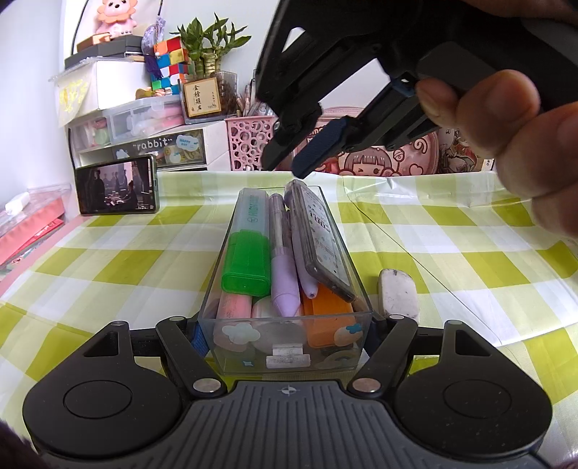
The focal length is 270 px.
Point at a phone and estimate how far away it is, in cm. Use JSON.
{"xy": [123, 186], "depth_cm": 30.4}
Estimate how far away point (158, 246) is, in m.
0.238
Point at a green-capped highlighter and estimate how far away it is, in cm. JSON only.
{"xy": [247, 258], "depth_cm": 12.7}
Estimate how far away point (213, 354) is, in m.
0.109
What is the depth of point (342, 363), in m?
0.113
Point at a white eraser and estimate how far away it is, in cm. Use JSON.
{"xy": [398, 293], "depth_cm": 15.6}
